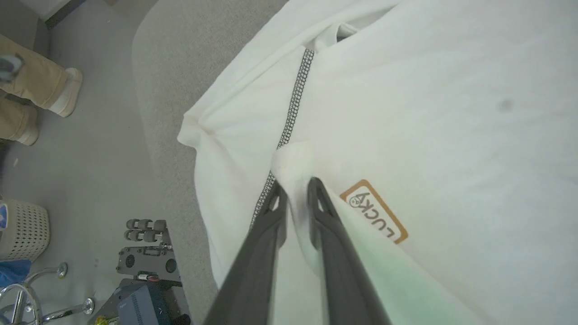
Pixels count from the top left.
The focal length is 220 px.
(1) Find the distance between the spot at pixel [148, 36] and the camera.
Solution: about 9.8 inches
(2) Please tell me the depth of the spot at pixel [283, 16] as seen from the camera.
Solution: about 7.4 inches
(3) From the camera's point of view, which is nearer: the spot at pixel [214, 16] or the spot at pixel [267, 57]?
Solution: the spot at pixel [267, 57]
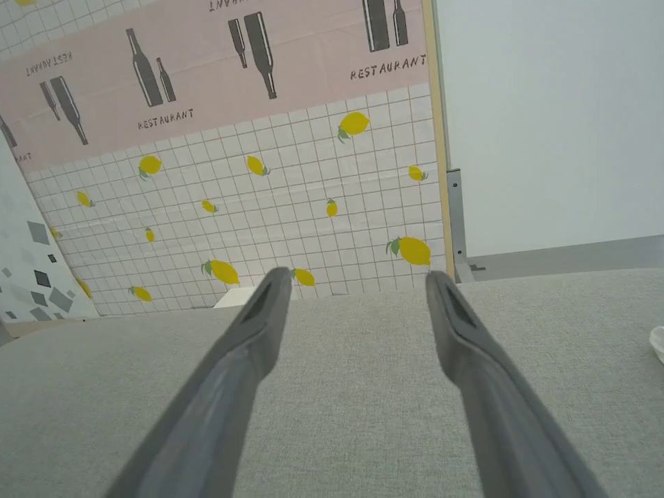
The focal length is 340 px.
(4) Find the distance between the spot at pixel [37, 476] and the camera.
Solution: about 10.6 inches
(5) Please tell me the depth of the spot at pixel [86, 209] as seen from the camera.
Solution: about 43.7 inches
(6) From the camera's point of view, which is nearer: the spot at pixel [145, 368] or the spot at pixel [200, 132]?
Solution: the spot at pixel [145, 368]
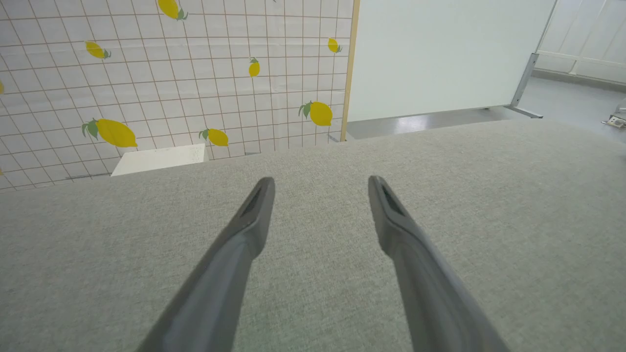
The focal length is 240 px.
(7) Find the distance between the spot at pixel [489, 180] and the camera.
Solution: about 9.2 inches
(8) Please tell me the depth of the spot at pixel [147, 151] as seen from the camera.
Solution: about 27.7 inches
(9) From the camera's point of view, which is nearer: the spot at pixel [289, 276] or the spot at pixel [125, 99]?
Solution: the spot at pixel [289, 276]
